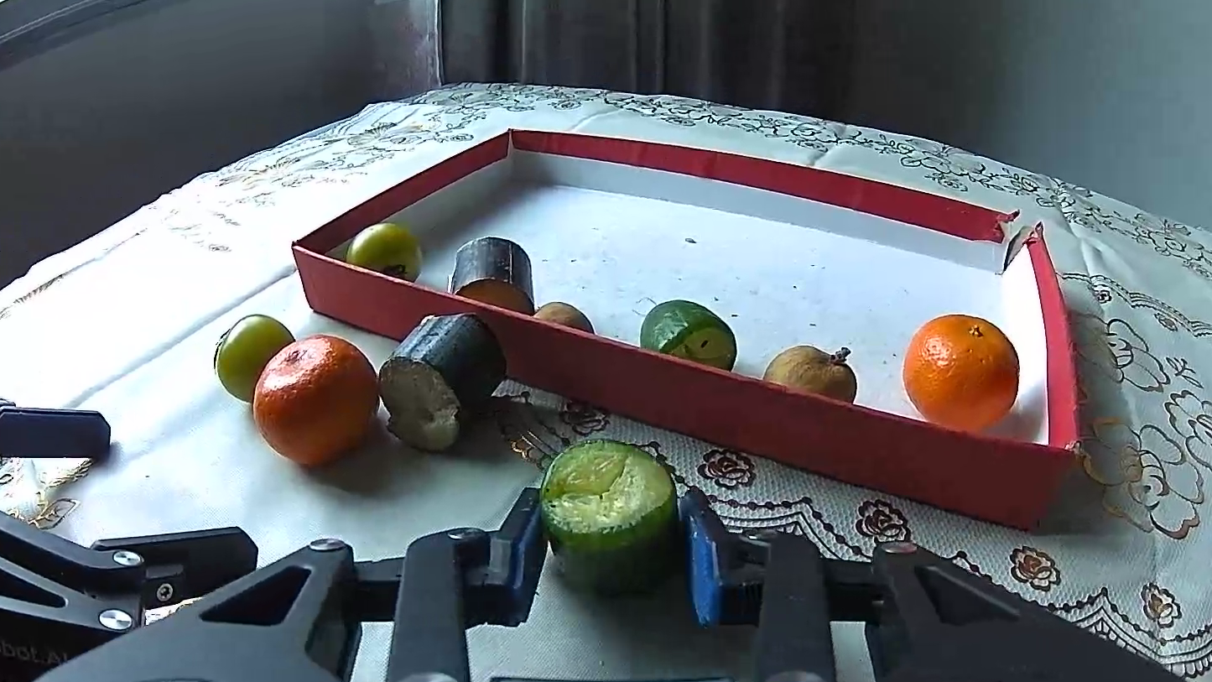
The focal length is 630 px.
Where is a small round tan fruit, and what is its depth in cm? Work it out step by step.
Location: (807, 368)
Endpoints: (774, 357), (855, 377)
Span in pixels = √((855 − 774)² + (377 − 357)²) = 83 px
Actual span ≈ 2.8 cm
Depth = focal length × actual span ÷ span in pixels = 630 × 2.8 ÷ 83 = 21.3 cm
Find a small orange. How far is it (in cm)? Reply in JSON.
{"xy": [960, 368], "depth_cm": 18.7}
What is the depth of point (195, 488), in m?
0.181
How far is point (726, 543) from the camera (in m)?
0.099
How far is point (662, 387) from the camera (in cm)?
19.6
